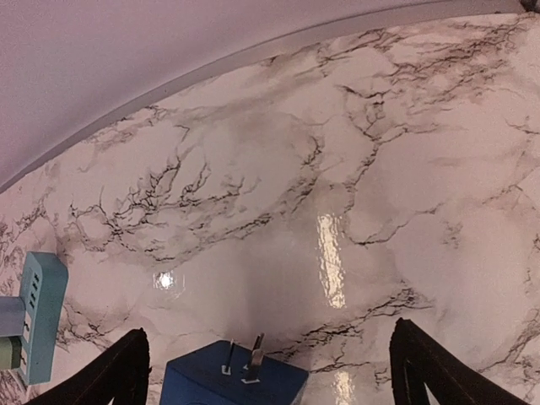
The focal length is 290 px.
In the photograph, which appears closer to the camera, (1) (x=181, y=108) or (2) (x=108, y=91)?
(1) (x=181, y=108)

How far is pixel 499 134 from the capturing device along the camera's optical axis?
133 millimetres

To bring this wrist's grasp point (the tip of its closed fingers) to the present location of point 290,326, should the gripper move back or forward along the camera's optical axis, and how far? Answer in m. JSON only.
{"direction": "forward", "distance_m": 0.064}

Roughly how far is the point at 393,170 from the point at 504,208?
7.2cm

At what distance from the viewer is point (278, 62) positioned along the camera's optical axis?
0.198 m

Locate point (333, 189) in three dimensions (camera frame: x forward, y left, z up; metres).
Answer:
(0.165, -0.041, 0.007)

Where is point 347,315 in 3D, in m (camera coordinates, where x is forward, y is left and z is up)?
(0.148, -0.046, -0.063)

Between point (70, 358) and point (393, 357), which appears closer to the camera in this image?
point (393, 357)

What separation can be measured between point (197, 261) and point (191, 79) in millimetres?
148

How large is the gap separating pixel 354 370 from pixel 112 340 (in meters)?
0.191

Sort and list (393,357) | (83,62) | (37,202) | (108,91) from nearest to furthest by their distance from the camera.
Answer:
1. (393,357)
2. (83,62)
3. (108,91)
4. (37,202)

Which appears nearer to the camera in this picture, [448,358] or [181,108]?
[448,358]

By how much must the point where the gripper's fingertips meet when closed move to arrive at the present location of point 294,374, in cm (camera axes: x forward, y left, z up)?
(4.7, -1.6, -4.4)

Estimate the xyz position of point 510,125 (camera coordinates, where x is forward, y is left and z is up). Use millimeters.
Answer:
(131, -152, 47)

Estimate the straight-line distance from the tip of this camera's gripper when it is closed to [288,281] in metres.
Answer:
0.072

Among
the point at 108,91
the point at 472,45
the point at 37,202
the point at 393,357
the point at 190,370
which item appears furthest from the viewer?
the point at 37,202

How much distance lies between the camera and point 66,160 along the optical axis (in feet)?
0.909

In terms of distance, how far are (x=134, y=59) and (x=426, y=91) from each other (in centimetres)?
22.9

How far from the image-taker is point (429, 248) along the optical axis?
139mm

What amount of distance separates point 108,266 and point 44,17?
21.0 cm

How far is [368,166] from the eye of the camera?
16.0cm

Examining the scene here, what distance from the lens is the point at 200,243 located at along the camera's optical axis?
190 millimetres

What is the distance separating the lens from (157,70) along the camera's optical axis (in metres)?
0.232

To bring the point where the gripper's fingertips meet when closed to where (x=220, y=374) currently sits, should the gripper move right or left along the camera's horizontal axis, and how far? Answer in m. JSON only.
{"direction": "left", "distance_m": 0.021}

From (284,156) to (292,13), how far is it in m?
0.115

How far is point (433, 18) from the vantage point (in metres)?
0.161

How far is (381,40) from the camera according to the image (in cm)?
17.2
